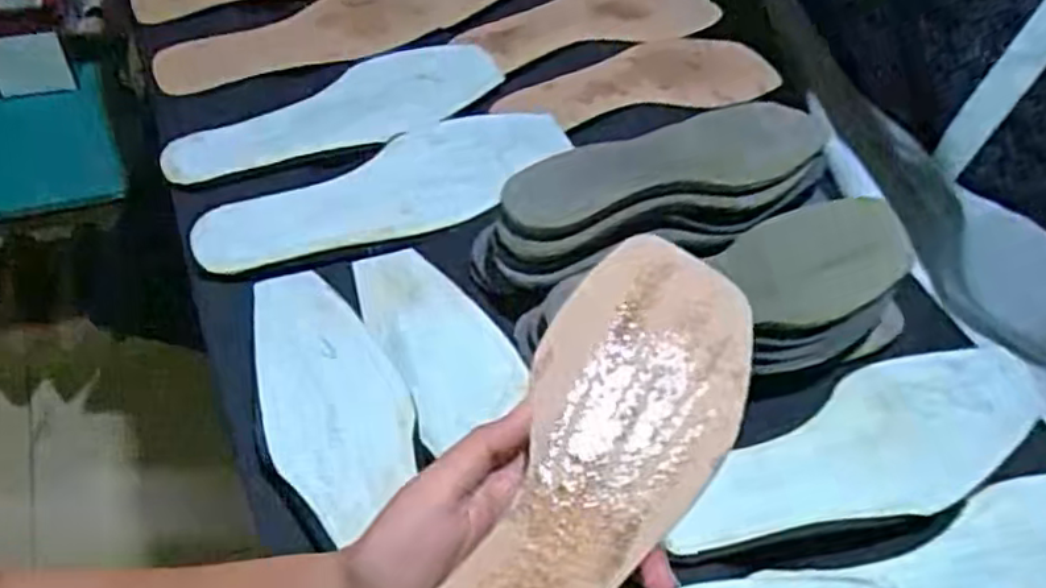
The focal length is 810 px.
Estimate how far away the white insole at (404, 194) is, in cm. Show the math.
Edges: (192, 255), (568, 137)
Physical span ≈ 28.0 cm
Span in the image = √((568 - 192)² + (255 - 137)²) = 394 px
Depth = focal length × physical span / span in the image = 810 × 28.0 / 394 = 57.6 cm
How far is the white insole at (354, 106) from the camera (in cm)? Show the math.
Edges: (167, 180), (493, 56)
Physical span ≈ 26.7 cm
Span in the image = √((493 - 167)² + (180 - 56)²) = 349 px
Depth = focal length × physical span / span in the image = 810 × 26.7 / 349 = 62.0 cm
